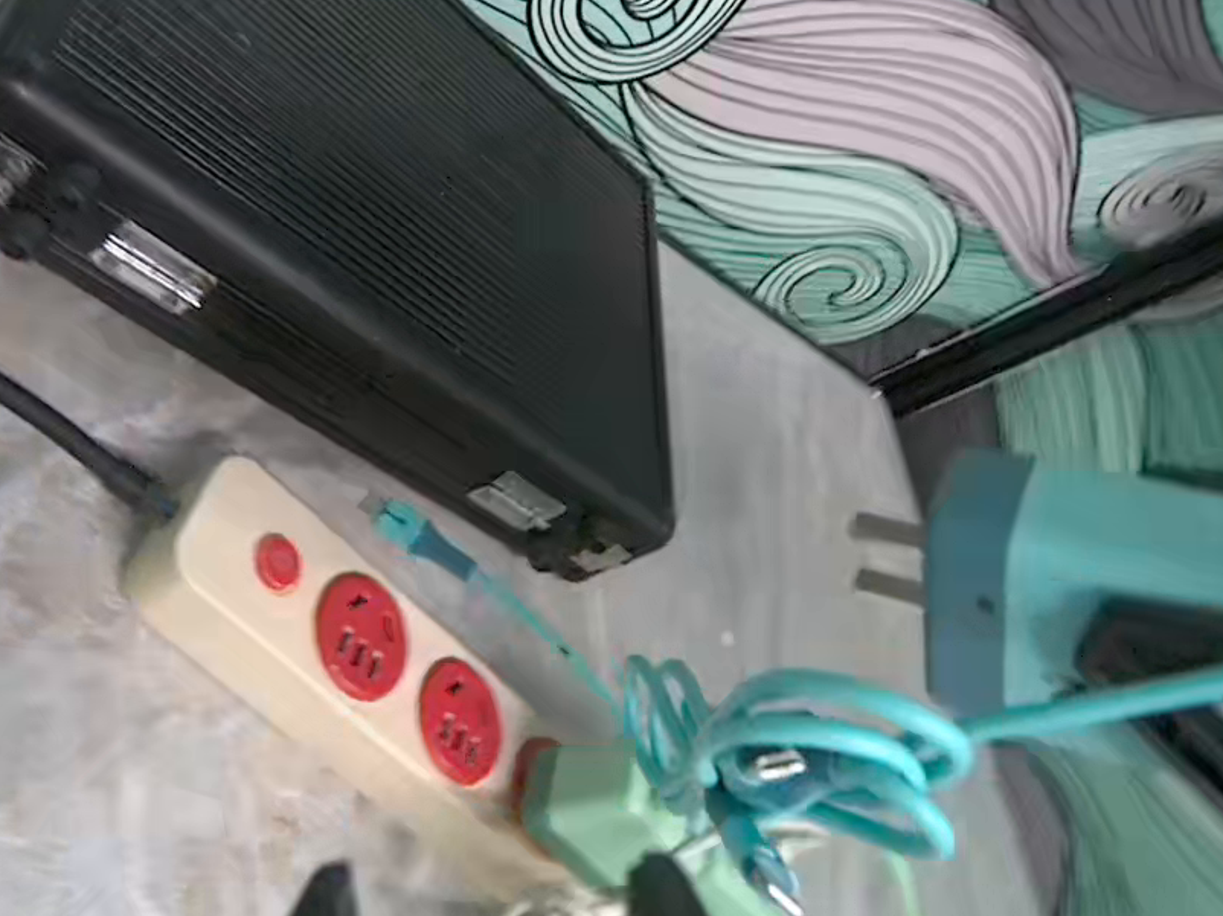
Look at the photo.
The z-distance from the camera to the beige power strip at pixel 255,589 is 0.300m.
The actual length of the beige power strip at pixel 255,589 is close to 0.146m.
